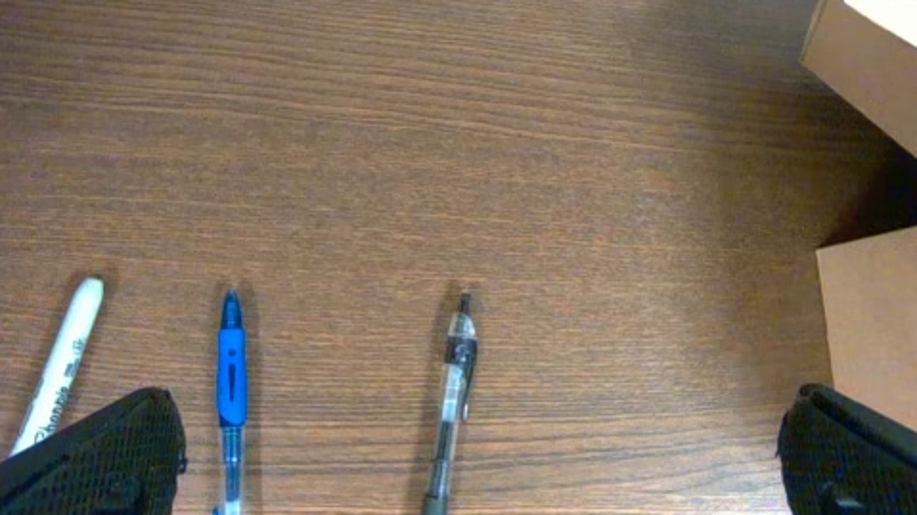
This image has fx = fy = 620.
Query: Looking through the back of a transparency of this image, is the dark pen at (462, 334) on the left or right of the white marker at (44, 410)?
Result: left
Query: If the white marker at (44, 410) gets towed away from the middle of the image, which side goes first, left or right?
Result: left
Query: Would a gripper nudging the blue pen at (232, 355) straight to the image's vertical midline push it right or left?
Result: right
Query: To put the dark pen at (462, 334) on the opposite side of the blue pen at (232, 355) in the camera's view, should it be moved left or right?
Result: left
